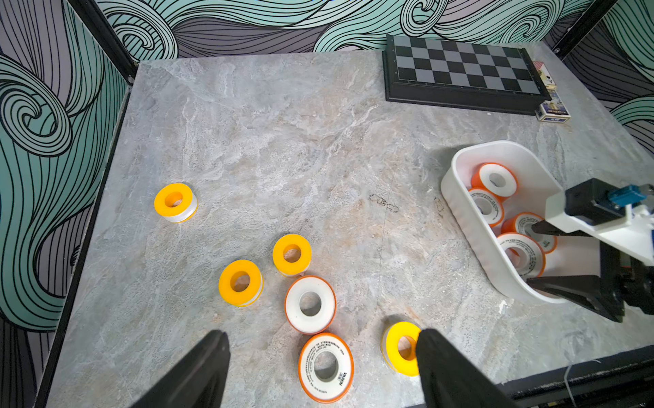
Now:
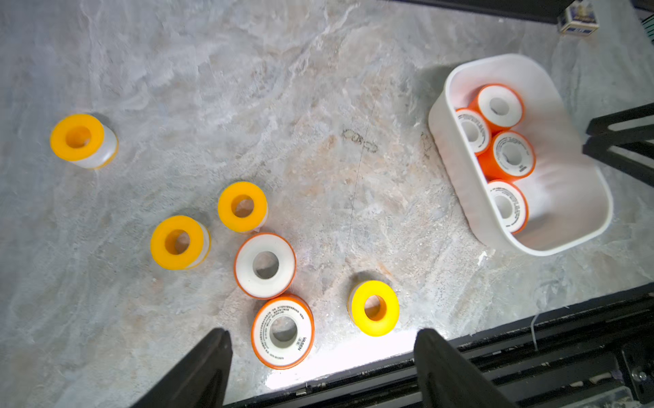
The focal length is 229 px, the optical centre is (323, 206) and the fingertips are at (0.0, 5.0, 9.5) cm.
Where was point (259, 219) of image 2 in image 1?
[304, 264]
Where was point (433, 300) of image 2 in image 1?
[461, 345]
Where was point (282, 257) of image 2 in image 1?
[324, 297]
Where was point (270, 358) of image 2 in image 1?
[315, 392]
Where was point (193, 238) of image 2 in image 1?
[252, 278]
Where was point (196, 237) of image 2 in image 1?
[255, 278]
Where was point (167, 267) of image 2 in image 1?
[231, 302]
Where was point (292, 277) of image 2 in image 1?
[333, 315]
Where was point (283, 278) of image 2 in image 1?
[325, 315]
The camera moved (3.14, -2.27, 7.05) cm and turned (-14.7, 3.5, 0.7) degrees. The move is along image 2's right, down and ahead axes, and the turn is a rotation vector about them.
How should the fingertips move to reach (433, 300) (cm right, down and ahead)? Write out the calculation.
Match in image 1: (461, 345)
Lens distortion: small, but non-square pixels can throw off triangulation
Depth ≈ 29.9 cm
Right of the camera ≈ 14.5 cm
Down from the camera ≈ 11.4 cm
From the fingertips = (right, down, depth) - fingertips = (14.5, 11.4, 29.9) - (0.0, 5.0, 9.5) = (14.5, 6.4, 20.4) cm
Between the fingers? no
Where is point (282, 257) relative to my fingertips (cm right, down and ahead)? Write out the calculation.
Match in image 1: (324, 297)
Lens distortion: small
Corrected for the turn = (324, 297) rotated by (14.7, -3.5, -0.7) degrees = (311, 234)
Disparity in x = 311 - 282 = 29 px
Pixels from centre = 311 - 323 = -12 px
Depth = (focal length * move right - pixels from centre * move ahead) / disparity = (229 * 3.14 - (-12) * 7.05) / 29 = (719.06 - (-84.6)) / 29 = 803.66 / 29 = 27.7 cm
Right of the camera ≈ -4.9 cm
Down from the camera ≈ 5.7 cm
From the fingertips = (right, down, depth) - fingertips = (-4.9, 5.7, 27.7) - (0.0, 5.0, 9.5) = (-4.9, 0.7, 18.2) cm
Between the fingers? no
